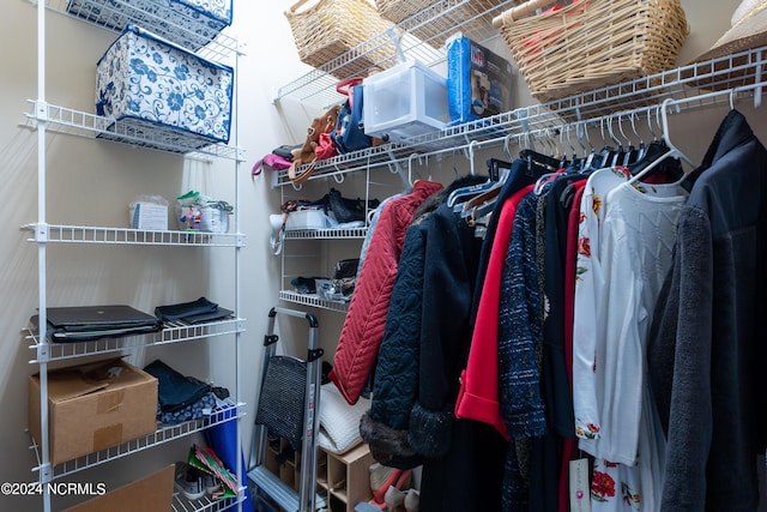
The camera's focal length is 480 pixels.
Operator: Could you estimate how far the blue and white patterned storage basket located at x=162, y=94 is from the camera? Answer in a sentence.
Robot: The camera is separated from the blue and white patterned storage basket located at x=162, y=94 by 1.29 m.
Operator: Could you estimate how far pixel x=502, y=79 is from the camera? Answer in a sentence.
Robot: The camera is separated from pixel x=502, y=79 by 1.46 m.
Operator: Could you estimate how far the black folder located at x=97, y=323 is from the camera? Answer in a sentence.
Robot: The camera is separated from the black folder located at x=97, y=323 by 1.22 m.
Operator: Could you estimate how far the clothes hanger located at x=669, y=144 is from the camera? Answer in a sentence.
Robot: The camera is separated from the clothes hanger located at x=669, y=144 by 0.98 m.
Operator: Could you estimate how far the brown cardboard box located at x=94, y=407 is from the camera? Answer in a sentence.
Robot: The camera is separated from the brown cardboard box located at x=94, y=407 by 1.20 m.
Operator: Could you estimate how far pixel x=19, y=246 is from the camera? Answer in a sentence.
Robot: The camera is separated from pixel x=19, y=246 by 1.35 m.
